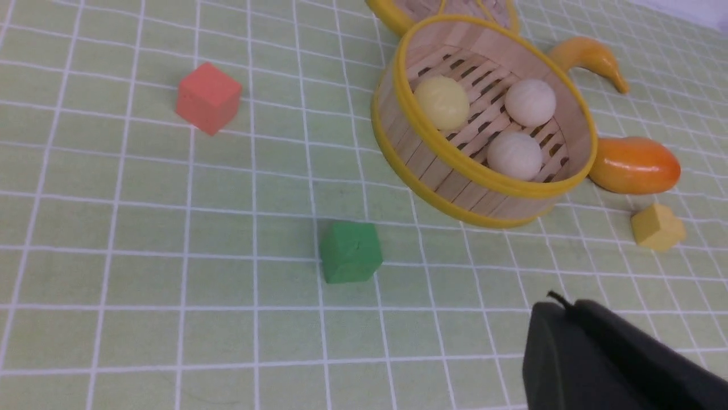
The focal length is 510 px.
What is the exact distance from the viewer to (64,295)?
33.0 cm

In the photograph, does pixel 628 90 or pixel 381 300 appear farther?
pixel 628 90

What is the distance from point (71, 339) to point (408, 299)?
0.241 metres

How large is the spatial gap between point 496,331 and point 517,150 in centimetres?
16.2

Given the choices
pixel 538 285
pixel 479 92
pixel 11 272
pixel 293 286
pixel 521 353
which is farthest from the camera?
pixel 479 92

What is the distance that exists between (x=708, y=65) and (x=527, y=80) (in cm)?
60.7

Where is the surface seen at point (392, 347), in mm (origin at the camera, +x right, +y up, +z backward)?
(20, -105, -396)

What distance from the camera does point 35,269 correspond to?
1.086ft

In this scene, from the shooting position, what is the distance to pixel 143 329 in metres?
0.336

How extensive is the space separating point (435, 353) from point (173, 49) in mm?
355

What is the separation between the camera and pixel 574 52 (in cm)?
67.1

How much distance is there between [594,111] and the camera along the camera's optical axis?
696 millimetres

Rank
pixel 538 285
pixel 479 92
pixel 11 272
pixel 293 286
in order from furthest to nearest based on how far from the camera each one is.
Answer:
pixel 479 92 → pixel 538 285 → pixel 293 286 → pixel 11 272

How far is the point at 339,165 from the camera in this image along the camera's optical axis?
18.58 inches

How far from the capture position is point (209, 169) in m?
0.419

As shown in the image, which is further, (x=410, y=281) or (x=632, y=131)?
(x=632, y=131)

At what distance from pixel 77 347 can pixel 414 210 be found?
28.7 centimetres

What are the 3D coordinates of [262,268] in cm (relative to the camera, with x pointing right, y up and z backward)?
(-8.0, -4.3, -39.0)

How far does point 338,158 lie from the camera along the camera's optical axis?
477 millimetres

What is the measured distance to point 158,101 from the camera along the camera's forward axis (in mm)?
436

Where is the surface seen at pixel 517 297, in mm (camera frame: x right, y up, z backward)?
(137, -79, -470)

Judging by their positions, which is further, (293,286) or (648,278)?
(648,278)

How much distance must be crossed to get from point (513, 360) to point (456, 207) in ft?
0.461
